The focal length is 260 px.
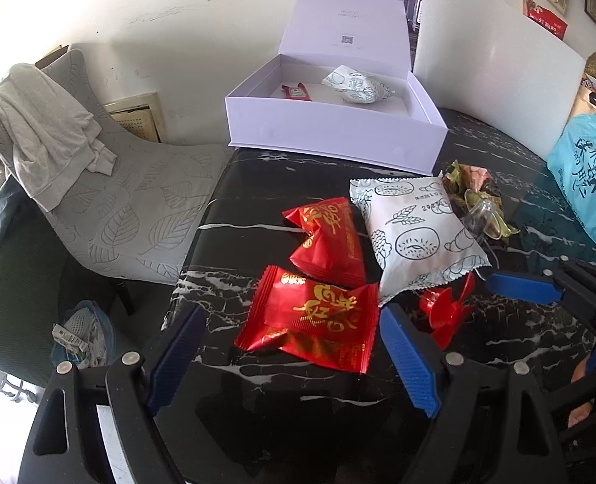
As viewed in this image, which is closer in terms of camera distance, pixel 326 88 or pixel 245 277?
pixel 245 277

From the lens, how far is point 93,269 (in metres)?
0.524

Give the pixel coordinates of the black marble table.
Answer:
[302,434]

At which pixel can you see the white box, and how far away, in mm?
(332, 130), 231 mm

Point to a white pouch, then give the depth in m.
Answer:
(357, 84), 0.297 m

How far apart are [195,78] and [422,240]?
2.568ft

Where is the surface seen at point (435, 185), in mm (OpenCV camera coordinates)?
(99, -40, 165)

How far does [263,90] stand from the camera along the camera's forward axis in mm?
315

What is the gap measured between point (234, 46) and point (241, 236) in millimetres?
642

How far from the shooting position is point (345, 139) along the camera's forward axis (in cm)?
23.5

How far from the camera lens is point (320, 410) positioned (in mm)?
125

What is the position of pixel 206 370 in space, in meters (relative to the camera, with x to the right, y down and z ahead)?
(-0.055, 0.078, 0.136)

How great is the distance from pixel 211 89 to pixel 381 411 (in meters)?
0.828

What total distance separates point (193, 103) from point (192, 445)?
2.794 ft

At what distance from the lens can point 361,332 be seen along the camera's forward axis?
0.137m

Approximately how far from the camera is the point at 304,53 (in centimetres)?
34.5

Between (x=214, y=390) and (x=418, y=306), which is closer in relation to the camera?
(x=214, y=390)

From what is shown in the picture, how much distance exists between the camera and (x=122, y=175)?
624 mm

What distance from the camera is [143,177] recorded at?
0.653m

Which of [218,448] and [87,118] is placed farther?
[87,118]
